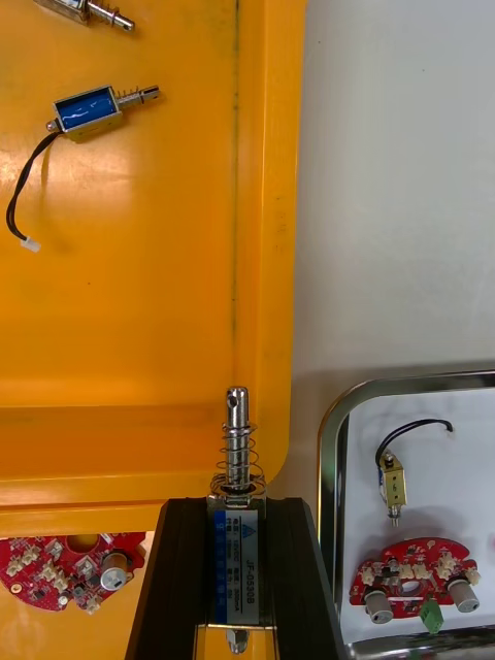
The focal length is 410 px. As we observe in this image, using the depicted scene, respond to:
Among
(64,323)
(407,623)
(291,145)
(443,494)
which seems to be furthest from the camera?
(407,623)

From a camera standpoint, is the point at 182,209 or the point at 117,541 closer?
the point at 182,209

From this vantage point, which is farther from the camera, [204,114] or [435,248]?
[435,248]

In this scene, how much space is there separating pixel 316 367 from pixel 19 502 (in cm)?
17.8

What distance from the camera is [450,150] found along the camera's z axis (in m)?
0.235

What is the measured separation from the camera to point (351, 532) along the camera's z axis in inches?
11.37

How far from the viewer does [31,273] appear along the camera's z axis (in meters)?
0.229

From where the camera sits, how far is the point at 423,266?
0.820ft

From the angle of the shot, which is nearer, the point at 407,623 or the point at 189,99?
the point at 189,99

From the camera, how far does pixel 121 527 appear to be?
0.650ft

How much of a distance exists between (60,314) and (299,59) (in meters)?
0.179

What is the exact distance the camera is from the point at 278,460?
0.644 ft

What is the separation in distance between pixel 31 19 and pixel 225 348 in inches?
7.83

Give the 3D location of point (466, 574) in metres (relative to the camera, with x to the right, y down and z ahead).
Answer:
(0.167, 0.186, 0.292)

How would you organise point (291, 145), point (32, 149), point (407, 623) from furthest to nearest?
point (407, 623) → point (32, 149) → point (291, 145)

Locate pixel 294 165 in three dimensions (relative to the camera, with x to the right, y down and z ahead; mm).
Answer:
(23, -63, 165)

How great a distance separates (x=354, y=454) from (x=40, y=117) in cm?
27.6

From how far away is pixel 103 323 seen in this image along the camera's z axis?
0.239 meters

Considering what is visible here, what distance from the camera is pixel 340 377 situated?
26.2cm

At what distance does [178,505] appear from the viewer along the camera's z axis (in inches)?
3.82

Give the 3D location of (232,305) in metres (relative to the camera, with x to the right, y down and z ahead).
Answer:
(-0.003, -0.009, 0.243)

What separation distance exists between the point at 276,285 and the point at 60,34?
17.0 centimetres

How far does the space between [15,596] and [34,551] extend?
34 mm
